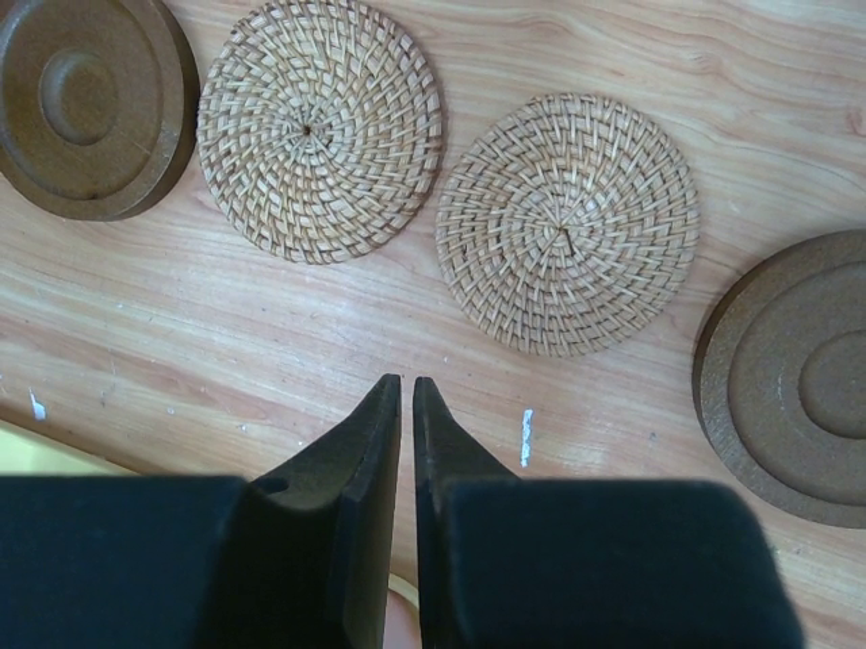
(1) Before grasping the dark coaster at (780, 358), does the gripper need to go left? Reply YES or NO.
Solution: NO.
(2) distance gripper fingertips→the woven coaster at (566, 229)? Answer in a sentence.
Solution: The woven coaster at (566, 229) is located 3.8 inches from the end effector's fingertips.
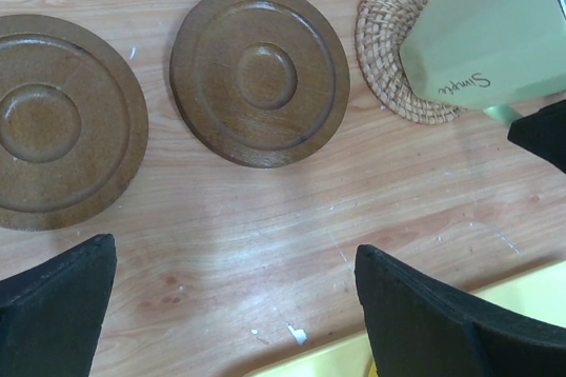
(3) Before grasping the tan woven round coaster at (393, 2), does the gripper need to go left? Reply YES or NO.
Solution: NO.
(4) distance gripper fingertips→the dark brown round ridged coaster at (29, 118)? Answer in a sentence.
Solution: The dark brown round ridged coaster at (29, 118) is located 5.3 inches from the end effector's fingertips.
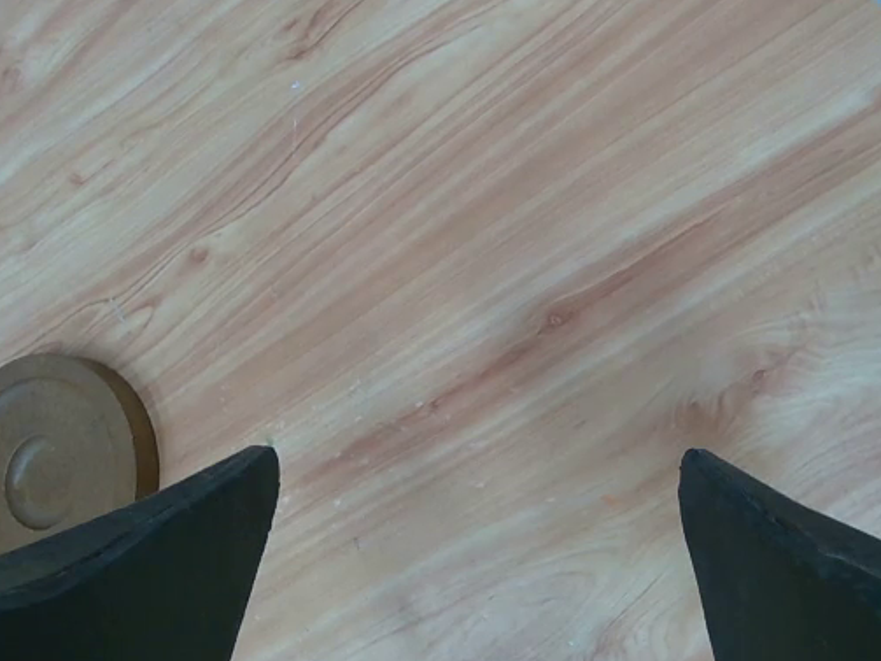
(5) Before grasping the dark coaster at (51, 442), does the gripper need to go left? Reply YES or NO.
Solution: YES.
